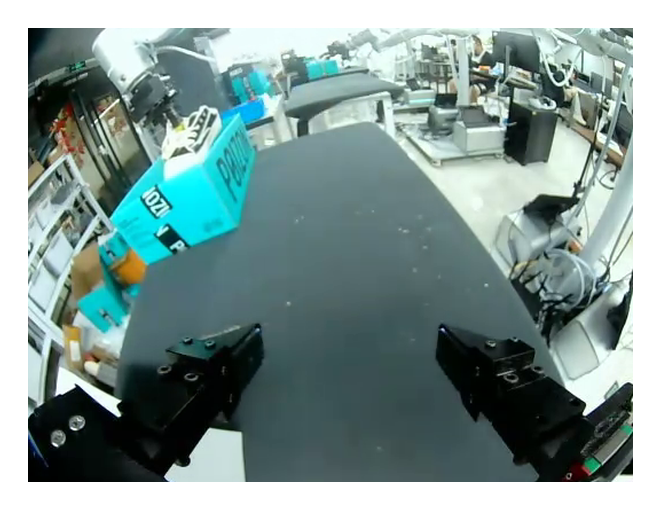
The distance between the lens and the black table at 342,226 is 39.6 centimetres.
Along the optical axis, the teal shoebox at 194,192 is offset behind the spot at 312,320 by 9.0 centimetres.
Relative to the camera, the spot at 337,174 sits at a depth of 51.5 centimetres.
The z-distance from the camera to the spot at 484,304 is 24.7 centimetres.
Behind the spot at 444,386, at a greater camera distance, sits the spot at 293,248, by 18.6 centimetres.
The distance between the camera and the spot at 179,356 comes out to 6.6 centimetres.
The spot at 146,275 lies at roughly 45.2 centimetres from the camera.
